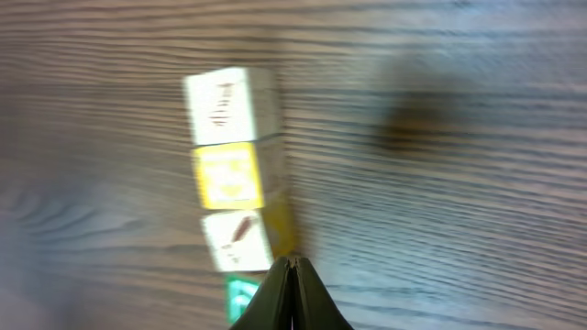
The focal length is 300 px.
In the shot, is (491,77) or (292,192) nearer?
(491,77)

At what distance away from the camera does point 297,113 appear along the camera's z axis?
144 millimetres

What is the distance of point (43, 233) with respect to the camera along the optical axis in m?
0.260

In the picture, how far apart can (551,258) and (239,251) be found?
0.129m

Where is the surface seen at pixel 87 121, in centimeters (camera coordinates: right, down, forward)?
(-14.1, -2.9, 20.4)

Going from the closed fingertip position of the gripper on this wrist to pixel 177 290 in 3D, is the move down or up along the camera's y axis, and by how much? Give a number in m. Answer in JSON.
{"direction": "down", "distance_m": 0.054}

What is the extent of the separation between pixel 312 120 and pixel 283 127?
15 millimetres

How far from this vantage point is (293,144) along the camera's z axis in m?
0.149

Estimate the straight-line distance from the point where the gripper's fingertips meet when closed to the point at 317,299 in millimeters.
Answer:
30

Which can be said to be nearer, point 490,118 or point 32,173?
point 490,118

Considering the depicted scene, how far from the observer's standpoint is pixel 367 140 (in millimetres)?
135

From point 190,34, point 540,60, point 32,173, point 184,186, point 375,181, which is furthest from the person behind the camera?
point 32,173

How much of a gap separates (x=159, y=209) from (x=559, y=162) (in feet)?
0.685

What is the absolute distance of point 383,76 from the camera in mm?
126

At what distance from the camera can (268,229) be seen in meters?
0.134

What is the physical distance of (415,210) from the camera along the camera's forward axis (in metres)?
0.133

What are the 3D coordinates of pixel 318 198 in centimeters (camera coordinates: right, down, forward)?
(1.4, 1.7, 15.0)

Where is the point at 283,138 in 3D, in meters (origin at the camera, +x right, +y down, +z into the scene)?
(-0.004, -0.013, 0.150)

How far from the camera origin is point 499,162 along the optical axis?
11.7cm

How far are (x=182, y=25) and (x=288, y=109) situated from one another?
0.247 ft

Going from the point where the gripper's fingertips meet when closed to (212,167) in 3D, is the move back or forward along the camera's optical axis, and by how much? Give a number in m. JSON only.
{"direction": "forward", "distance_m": 0.039}

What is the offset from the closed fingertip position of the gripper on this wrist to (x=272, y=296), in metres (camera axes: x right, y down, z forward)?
(-0.004, -0.005, -0.028)

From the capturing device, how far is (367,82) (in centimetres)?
12.9

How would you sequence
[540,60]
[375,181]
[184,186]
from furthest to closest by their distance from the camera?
[184,186], [375,181], [540,60]

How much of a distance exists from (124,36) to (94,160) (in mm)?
91

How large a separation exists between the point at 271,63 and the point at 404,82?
0.062 metres

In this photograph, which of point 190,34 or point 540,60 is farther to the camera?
point 190,34
